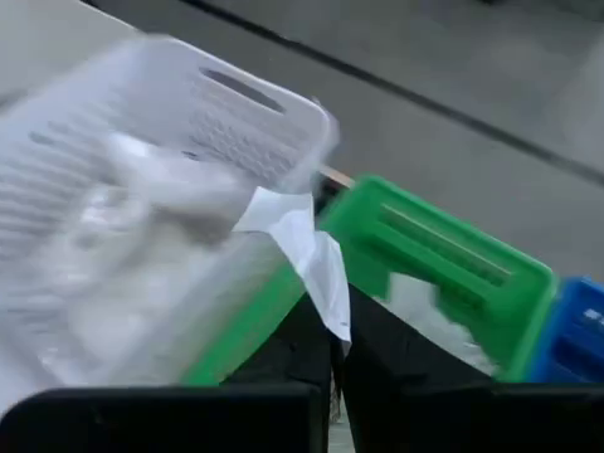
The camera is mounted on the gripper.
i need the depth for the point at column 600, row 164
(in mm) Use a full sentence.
The range from the camera to the point at column 600, row 164 is 1429 mm.
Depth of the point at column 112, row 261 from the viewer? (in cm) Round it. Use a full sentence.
Seen from the camera, the point at column 112, row 261 lies at a depth of 21 cm.
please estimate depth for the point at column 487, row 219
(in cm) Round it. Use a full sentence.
The point at column 487, row 219 appears at a camera distance of 126 cm.
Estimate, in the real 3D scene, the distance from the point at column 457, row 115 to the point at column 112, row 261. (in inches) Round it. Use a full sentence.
The vector from the point at column 457, row 115 to the point at column 112, row 261 has a length of 61 in.
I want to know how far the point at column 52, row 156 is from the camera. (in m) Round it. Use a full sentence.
The camera is separated from the point at column 52, row 156 by 0.23 m.
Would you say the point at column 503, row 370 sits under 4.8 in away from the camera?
No.
